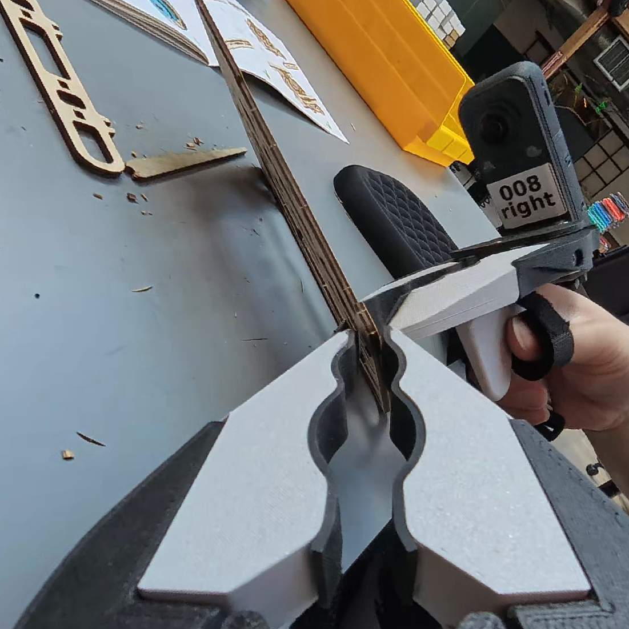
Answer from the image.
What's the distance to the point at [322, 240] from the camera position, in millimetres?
~169 millimetres
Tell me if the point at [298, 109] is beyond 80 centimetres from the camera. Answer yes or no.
no
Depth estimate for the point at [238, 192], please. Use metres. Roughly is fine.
~0.25 metres
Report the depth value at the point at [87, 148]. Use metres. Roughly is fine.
~0.19 metres
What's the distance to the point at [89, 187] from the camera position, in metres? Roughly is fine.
~0.18 metres
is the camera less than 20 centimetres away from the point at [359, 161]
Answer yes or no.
no
